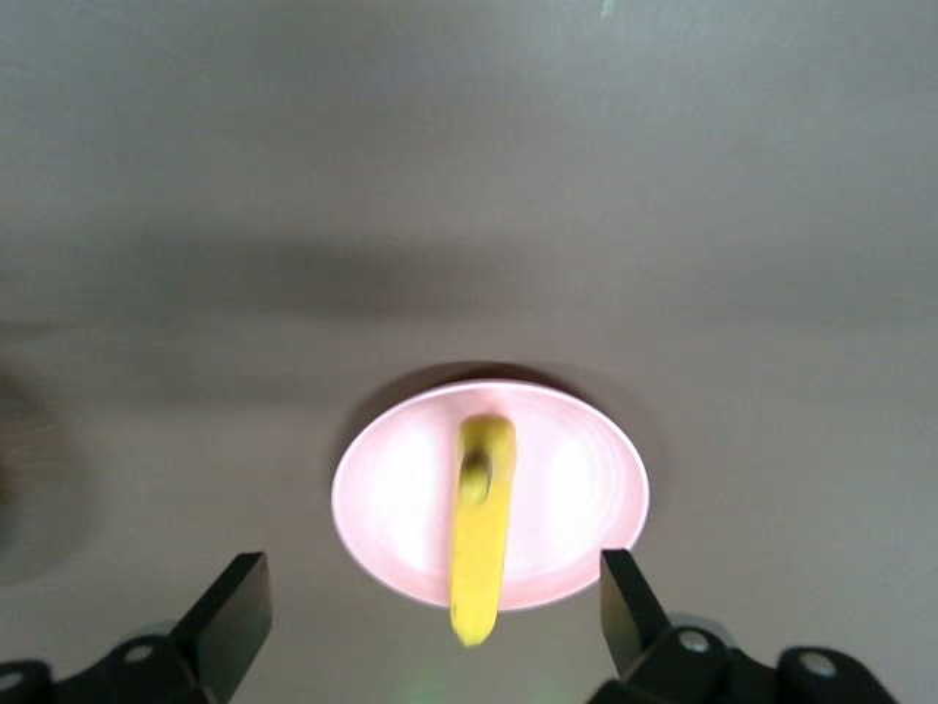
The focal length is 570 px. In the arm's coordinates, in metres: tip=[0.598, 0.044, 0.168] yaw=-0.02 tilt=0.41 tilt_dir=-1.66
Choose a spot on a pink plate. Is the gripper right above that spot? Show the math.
Pink plate: at (581, 483)
Going straight down, the gripper lands at: (457, 308)
Gap right in the picture ≈ 0.077 m
Gap up in the picture ≈ -0.119 m
Picture right, in the arm's axes = (cos(yaw), sin(yaw)) = (cos(-0.02), sin(-0.02)) = (1.000, -0.020)
Picture up, in the arm's axes = (-sin(yaw), cos(yaw)) = (0.020, 1.000)
Move = gap right · picture right + gap up · picture up = 0.077 · (1.000, -0.020) + (-0.119) · (0.020, 1.000) = (0.075, -0.121) m
Target = tip + move = (0.598, 0.044) + (0.075, -0.121) = (0.673, -0.077) m
Length of the move = √(0.075² + (-0.121)²) = 0.142 m
Lined up (within 0.02 m)? 0.142 ≥ 0.02, so no
